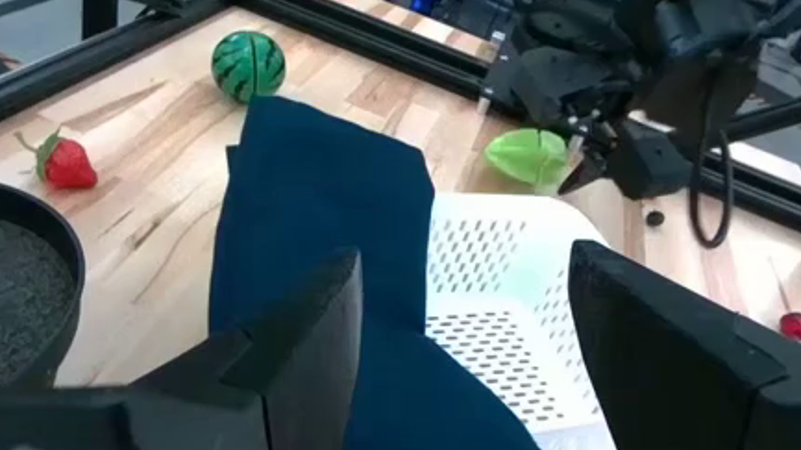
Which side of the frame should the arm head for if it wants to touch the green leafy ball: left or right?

left

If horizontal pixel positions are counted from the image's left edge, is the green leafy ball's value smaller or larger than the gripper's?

smaller

